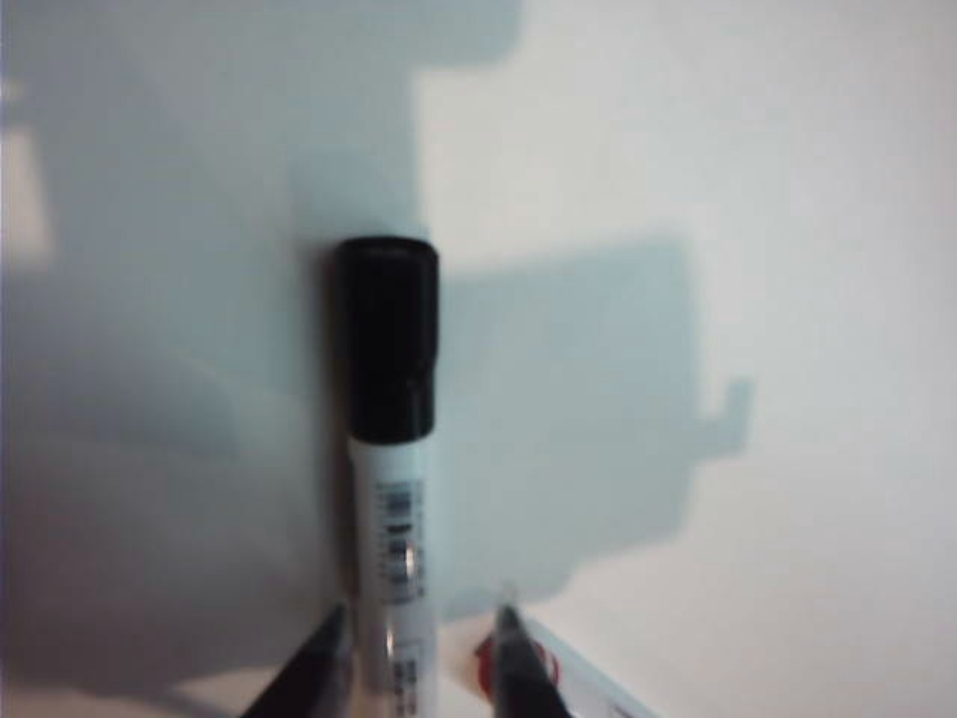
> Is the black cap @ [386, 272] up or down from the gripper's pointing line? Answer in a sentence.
Go up.
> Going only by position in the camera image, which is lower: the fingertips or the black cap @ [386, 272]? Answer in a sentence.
The fingertips are lower in the camera image.
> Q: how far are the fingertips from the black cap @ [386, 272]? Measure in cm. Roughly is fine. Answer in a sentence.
I estimate 5 centimetres.
